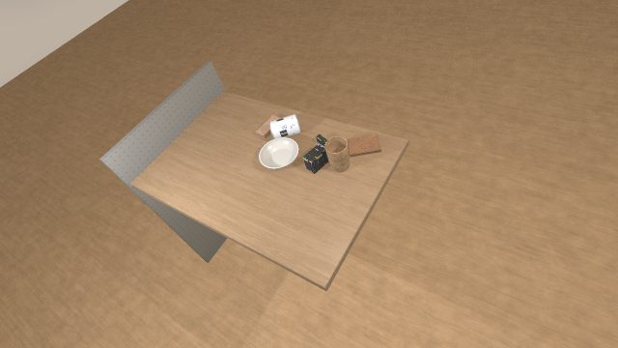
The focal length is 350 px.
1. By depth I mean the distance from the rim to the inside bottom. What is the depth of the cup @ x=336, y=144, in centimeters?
9.9
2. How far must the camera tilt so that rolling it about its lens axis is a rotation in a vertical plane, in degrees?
50
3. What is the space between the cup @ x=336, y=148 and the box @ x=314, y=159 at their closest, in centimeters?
1.0
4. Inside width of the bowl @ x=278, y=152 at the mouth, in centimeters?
13.9
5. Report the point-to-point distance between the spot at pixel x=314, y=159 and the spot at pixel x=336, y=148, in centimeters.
8.7
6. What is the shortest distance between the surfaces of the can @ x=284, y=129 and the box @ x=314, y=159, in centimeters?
13.0
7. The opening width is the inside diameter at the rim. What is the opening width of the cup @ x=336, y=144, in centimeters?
6.9
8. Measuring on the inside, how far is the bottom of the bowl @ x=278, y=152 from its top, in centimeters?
2.8
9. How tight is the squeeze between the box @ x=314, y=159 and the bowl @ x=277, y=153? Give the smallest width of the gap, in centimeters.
3.9
